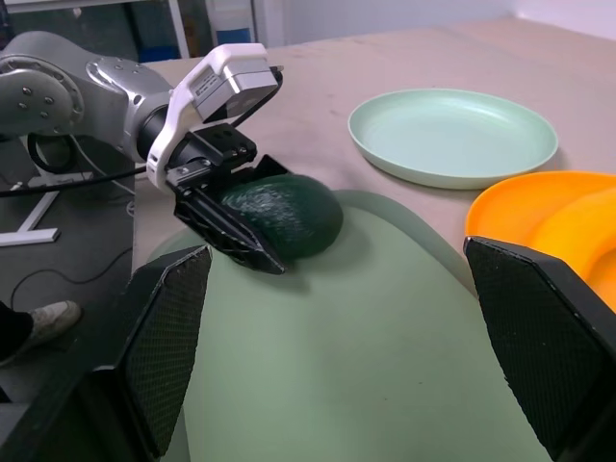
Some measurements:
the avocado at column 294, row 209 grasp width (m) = 0.06
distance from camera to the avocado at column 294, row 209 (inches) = 9
